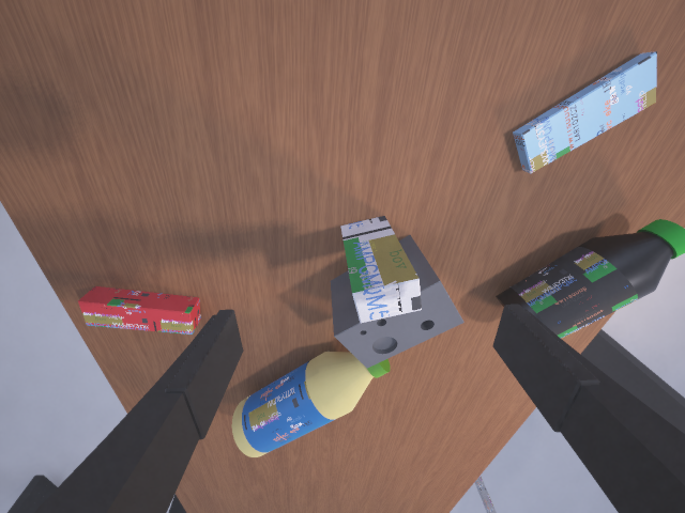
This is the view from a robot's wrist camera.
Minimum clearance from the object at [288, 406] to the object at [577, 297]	11.9 cm
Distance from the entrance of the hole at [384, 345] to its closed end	0.4 cm
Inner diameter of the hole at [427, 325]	1.0 cm
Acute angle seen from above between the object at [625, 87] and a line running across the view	33°
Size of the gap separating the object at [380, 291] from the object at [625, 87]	10.5 cm
